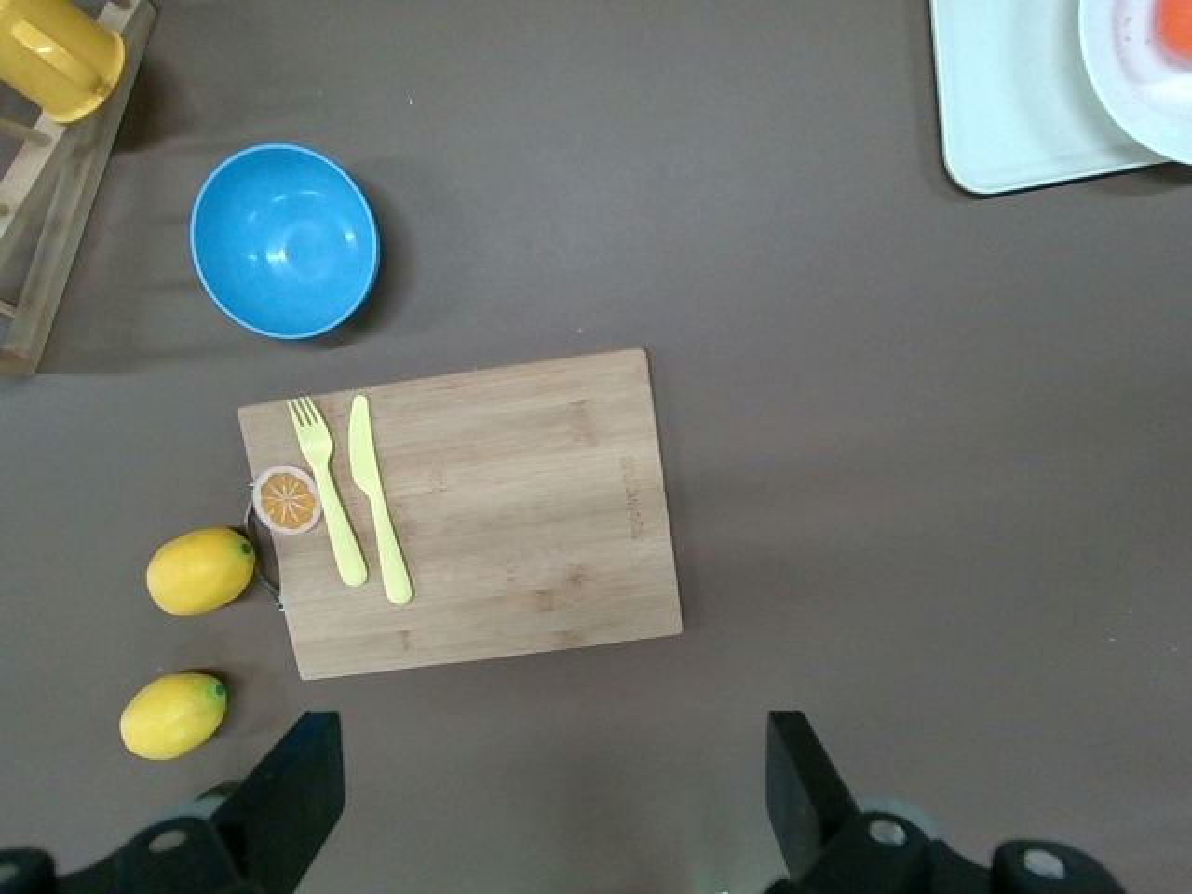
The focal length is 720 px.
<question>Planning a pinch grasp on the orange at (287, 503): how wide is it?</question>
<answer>About 5 cm</answer>
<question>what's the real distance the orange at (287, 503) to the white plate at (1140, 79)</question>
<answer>About 73 cm</answer>
